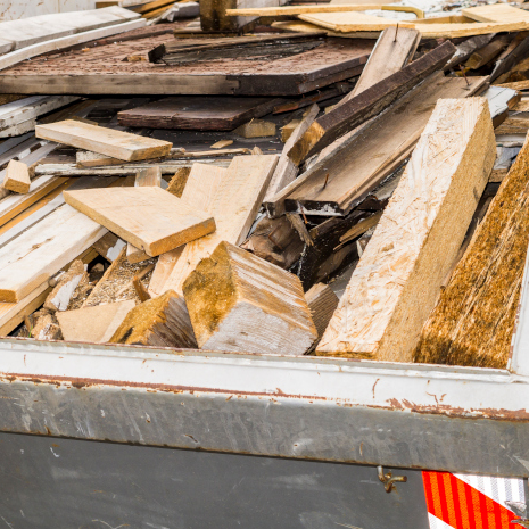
> Estimate the splintered wood piece located at 416,237's real width, not how big it looks in the image.
0.19 m
